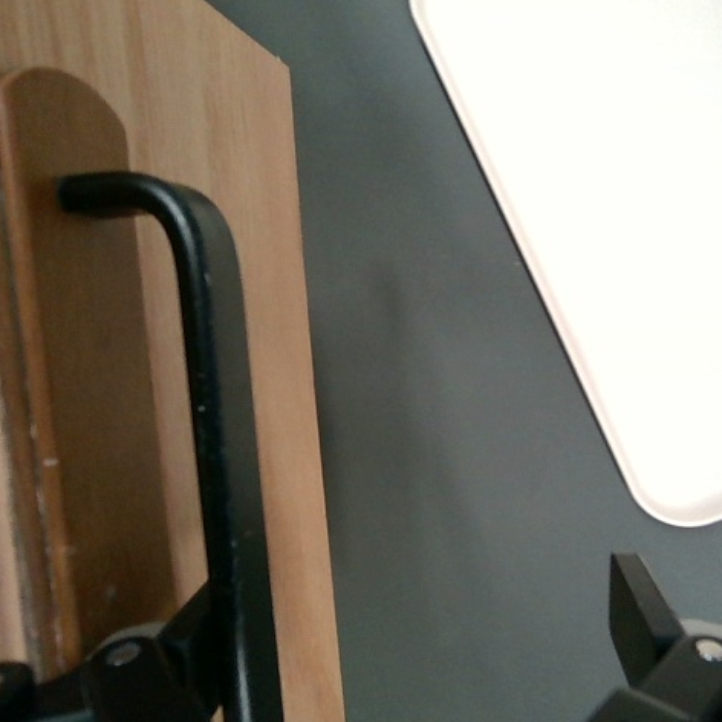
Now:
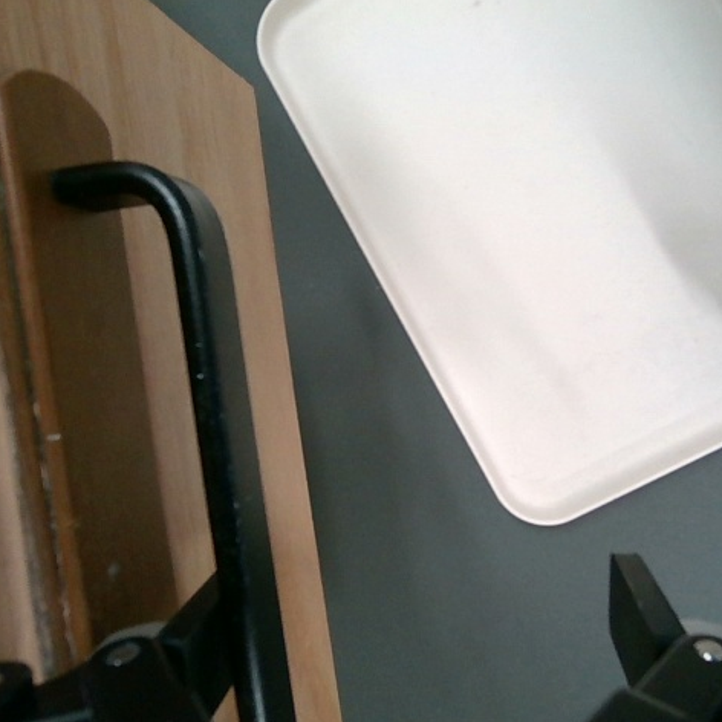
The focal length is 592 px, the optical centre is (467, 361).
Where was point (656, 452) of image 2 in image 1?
out of view
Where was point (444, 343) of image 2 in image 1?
[586, 328]
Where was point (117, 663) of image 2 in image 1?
on the gripper
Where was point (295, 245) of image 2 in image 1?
[432, 214]
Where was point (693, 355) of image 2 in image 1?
out of view
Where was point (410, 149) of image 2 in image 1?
[566, 117]
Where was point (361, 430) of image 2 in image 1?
[488, 413]
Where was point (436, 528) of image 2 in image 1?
[560, 520]
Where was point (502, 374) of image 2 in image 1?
[647, 365]
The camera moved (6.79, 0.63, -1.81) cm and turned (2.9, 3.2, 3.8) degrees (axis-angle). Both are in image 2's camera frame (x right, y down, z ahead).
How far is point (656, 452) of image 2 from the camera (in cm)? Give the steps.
Match in image 1: out of view, so can't triangulate
Depth: about 37.4 cm
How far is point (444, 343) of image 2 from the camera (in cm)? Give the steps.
Match in image 1: (586, 328)
Lens distortion: small
With the camera's turn undone = (586, 328) rotated by (-2.9, -3.2, -3.8) degrees = (550, 352)
Parallax in x = 550 - 444 = 106 px
Pixels from centre = 550 - 467 = 83 px
Depth = (focal length * move right - pixels from centre * move ahead) / parallax = (592 * 6.79 - 83 * (-1.81)) / 106 = (4019.68 - (-150.23)) / 106 = 4169.91 / 106 = 39.3 cm
